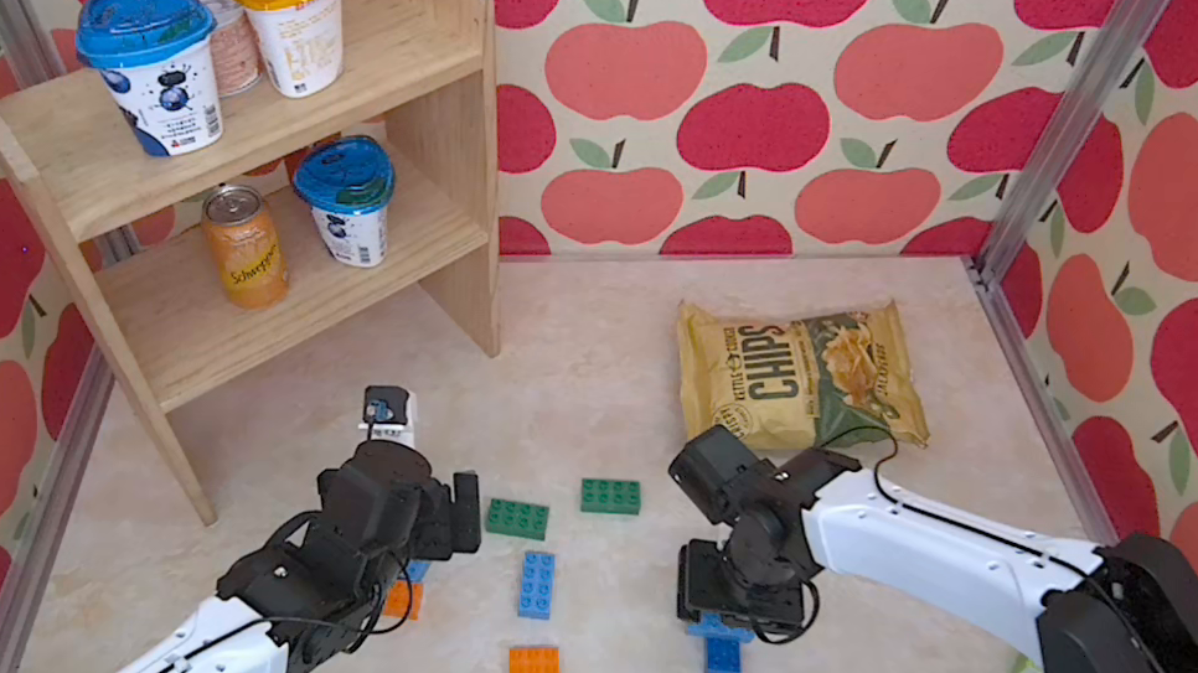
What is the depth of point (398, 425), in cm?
72.5
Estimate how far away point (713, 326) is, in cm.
109.9
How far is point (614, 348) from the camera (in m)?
1.152
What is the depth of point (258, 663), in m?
0.544
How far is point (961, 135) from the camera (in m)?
1.119
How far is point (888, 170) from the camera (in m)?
1.168
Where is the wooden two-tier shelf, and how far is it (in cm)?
(424, 48), 80.7 cm
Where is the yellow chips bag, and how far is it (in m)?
(789, 383), 1.008 m
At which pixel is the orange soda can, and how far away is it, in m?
(253, 269), 0.848 m
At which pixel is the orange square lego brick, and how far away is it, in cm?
(528, 667), 87.1 cm
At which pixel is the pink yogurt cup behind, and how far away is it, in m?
(237, 63), 0.748 m
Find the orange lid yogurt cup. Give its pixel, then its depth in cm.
(303, 58), 72.9 cm
